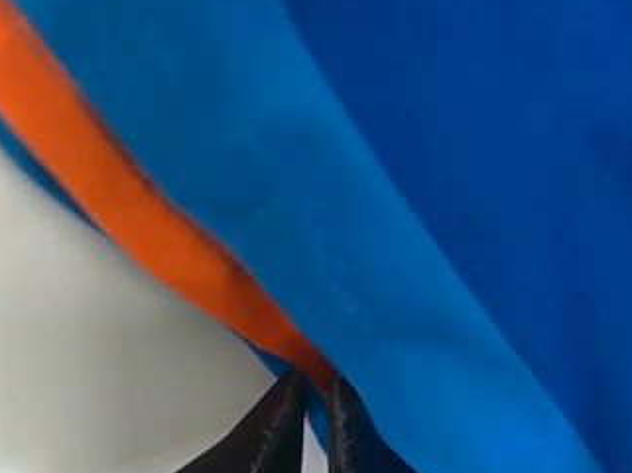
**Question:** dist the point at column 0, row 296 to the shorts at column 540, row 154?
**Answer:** 9.8 cm

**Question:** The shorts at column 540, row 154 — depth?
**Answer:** 14.6 cm

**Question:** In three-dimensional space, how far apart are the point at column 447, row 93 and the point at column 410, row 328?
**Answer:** 4.3 cm

